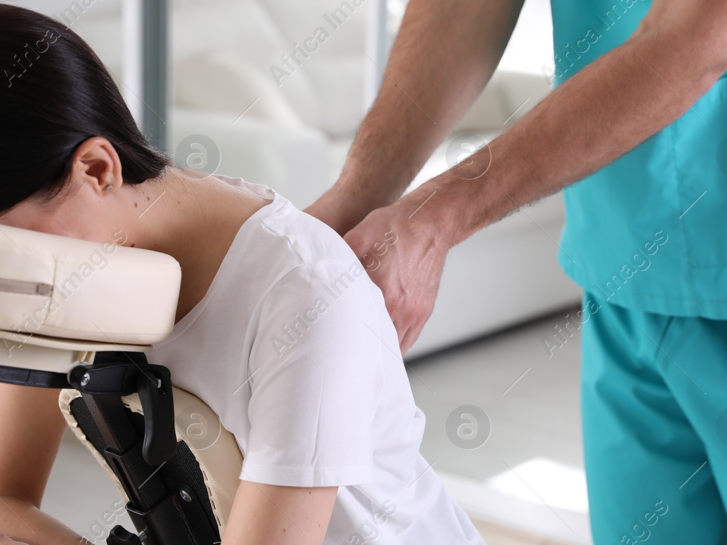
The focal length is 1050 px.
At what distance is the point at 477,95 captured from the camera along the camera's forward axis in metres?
1.31

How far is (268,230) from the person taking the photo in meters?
0.87

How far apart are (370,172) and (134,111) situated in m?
2.01

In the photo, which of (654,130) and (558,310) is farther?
(558,310)

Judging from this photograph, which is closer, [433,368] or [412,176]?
[412,176]

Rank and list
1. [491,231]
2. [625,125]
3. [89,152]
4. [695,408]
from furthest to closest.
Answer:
[491,231] > [695,408] > [625,125] > [89,152]

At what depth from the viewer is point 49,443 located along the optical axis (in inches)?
41.6

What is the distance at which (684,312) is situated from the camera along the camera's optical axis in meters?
1.16

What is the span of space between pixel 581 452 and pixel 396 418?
2011 millimetres

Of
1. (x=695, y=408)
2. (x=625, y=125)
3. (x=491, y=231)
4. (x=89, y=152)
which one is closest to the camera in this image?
(x=89, y=152)

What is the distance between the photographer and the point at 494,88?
8.77 feet

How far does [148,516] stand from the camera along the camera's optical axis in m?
0.89

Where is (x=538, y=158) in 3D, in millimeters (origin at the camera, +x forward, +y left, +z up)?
(972, -160, 104)

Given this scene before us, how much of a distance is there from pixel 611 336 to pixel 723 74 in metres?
0.33

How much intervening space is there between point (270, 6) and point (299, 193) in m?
0.52

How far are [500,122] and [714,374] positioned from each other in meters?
1.68

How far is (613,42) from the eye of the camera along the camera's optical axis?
47.3 inches

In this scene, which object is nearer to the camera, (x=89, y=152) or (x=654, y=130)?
(x=89, y=152)

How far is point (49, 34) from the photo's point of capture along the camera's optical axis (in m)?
0.79

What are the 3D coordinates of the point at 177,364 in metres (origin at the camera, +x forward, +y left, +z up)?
(0.88, 0.16, -0.08)

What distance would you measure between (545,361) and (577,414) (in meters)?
0.41

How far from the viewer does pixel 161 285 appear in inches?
28.8

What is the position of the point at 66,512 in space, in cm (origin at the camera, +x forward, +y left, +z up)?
(258, 74, -60)
